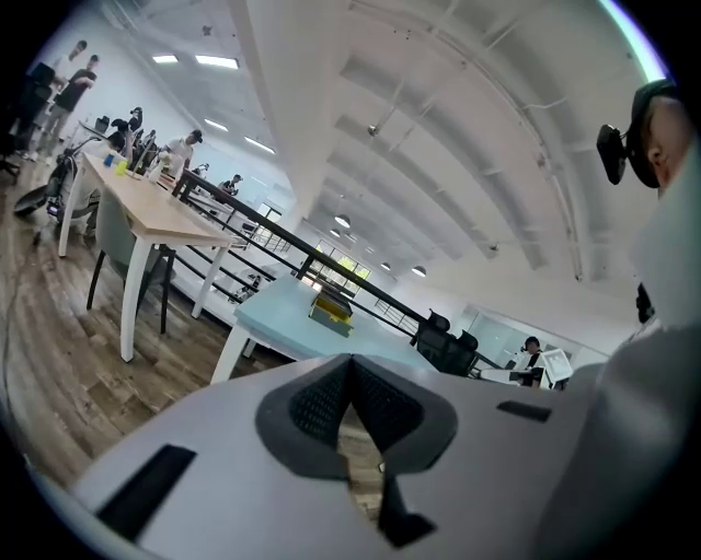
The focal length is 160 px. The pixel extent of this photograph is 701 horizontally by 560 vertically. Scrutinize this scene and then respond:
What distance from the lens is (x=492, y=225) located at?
320.4 cm

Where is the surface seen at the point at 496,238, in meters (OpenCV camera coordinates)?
(3.889, -1.003, 3.464)

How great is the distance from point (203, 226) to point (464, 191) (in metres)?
4.34

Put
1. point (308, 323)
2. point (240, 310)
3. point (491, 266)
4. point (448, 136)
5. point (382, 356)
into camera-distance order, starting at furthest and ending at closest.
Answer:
point (491, 266)
point (448, 136)
point (382, 356)
point (308, 323)
point (240, 310)

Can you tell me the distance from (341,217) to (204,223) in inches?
160.98

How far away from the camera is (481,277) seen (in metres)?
4.45

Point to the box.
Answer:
[330, 308]

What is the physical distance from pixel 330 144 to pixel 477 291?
6.03m

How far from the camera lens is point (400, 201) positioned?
464.8 centimetres

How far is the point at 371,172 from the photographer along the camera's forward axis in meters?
4.11

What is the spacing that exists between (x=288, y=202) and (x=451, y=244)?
5.73 meters

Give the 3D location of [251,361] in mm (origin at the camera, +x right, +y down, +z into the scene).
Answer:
(-783, 678, 1117)

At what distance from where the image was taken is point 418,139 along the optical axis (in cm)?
244.0

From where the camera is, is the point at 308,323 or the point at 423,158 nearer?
the point at 308,323

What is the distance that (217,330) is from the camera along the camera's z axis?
1135 mm

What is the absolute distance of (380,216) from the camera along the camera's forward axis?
229.61 inches

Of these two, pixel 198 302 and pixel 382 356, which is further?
pixel 198 302

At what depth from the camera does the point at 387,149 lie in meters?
3.15
